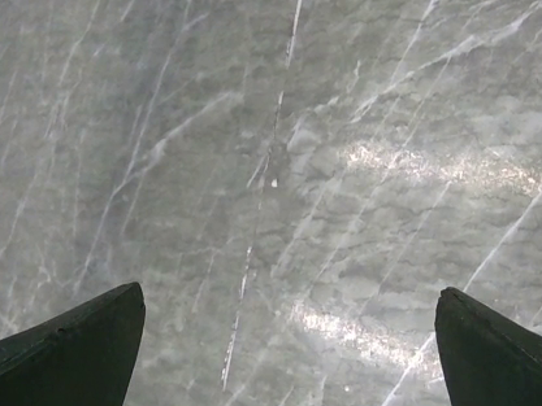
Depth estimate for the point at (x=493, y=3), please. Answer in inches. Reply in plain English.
In this image, the depth of the point at (x=493, y=3) is roughly 10.2 in.
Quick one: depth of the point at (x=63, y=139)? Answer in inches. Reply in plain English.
The point at (x=63, y=139) sits 19.9 in from the camera.
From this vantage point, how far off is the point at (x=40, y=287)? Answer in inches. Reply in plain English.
From the lens, the point at (x=40, y=287) is about 20.2 in away.
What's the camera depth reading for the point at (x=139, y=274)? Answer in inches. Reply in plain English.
The scene depth at the point at (x=139, y=274) is 16.5 in.
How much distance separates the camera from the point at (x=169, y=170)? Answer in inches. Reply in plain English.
The z-distance from the camera to the point at (x=169, y=170) is 16.0 in.
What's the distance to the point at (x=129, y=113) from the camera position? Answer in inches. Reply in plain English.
By my estimate, the point at (x=129, y=113) is 17.4 in from the camera.
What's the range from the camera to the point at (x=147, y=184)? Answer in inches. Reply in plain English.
The point at (x=147, y=184) sits 16.6 in from the camera.
